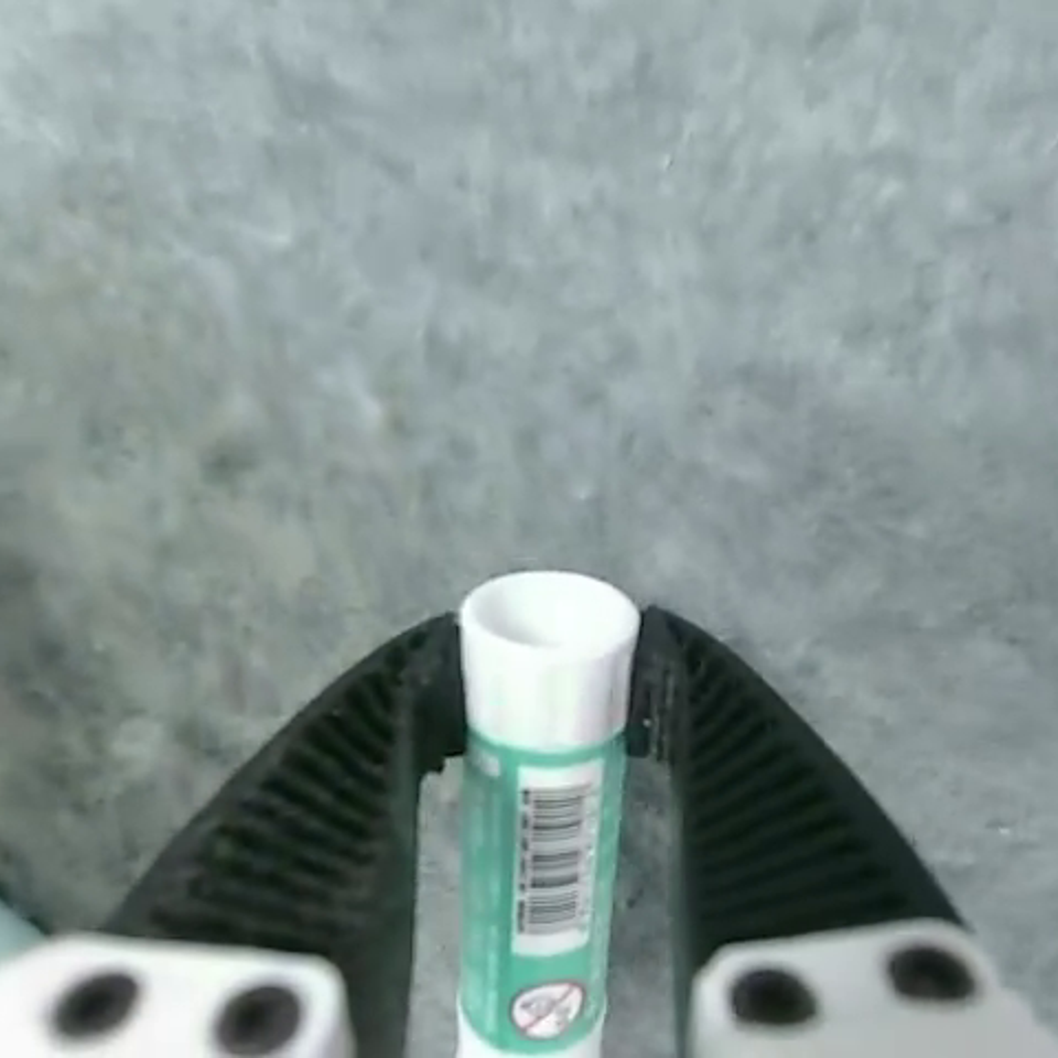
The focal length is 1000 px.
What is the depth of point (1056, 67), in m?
0.122
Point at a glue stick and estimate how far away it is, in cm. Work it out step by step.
Position in the image: (516, 997)
Opposite edges: (461, 814), (620, 814)
Span in the image = 620 - 461 = 159 px
True span ≈ 2.0 cm
Depth = focal length * true span / span in the image = 1000 * 2.0 / 159 = 12.6 cm
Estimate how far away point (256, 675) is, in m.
0.147
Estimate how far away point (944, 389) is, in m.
0.133
